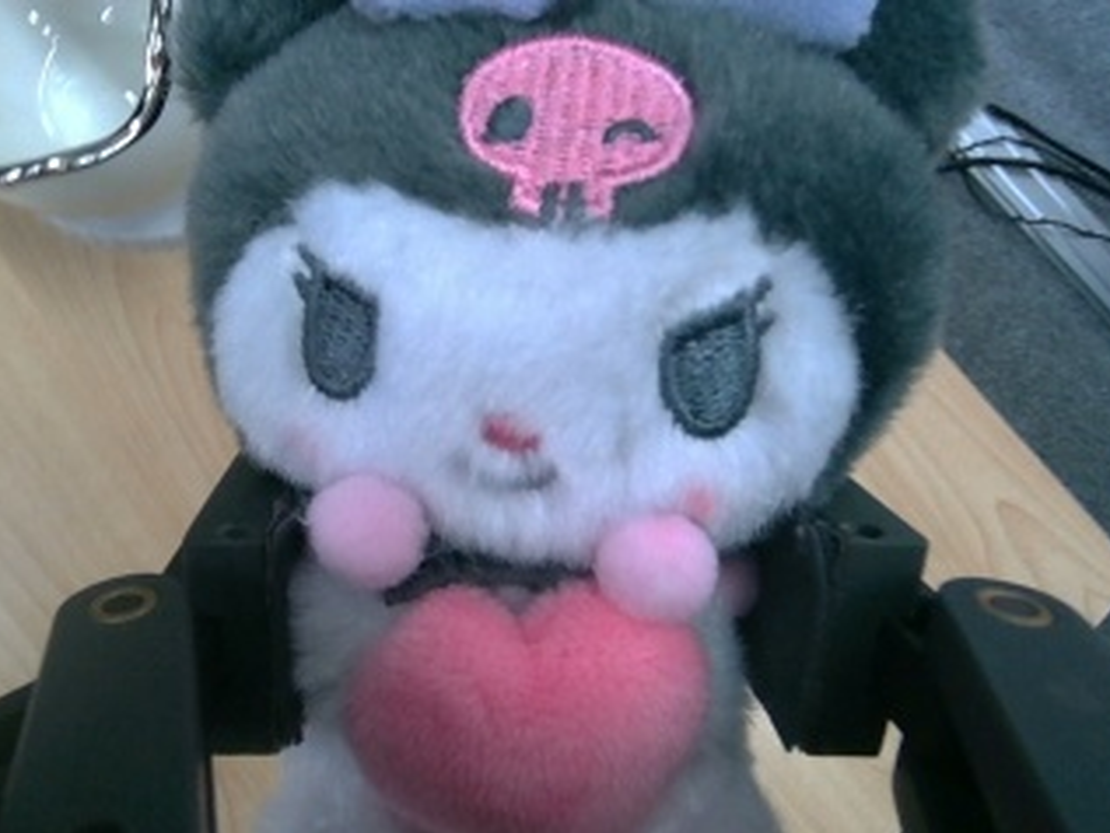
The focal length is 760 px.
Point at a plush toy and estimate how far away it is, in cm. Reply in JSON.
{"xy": [569, 250], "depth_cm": 6.4}
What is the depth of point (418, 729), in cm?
6.9
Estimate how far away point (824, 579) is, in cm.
7.3
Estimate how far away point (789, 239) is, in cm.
6.4
